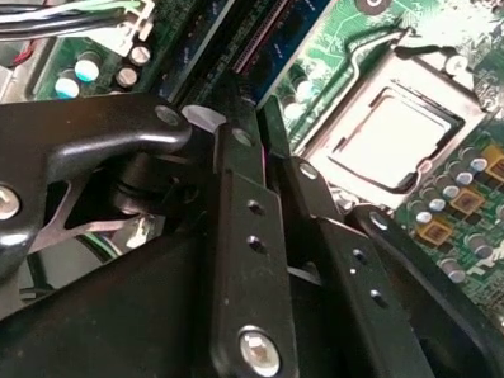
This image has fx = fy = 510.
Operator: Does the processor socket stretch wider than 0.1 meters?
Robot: no
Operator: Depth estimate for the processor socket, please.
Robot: 0.179 meters from the camera.
